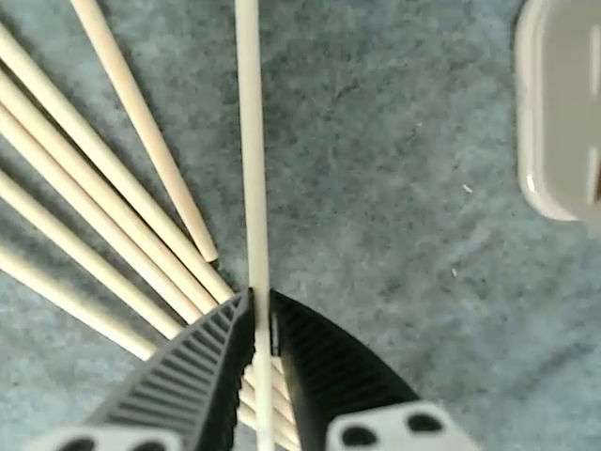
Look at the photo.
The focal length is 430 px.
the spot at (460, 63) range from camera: 99 mm
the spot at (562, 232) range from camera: 117 mm
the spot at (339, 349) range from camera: 97 mm
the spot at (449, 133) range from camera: 106 mm
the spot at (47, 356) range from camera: 139 mm
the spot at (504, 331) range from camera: 132 mm
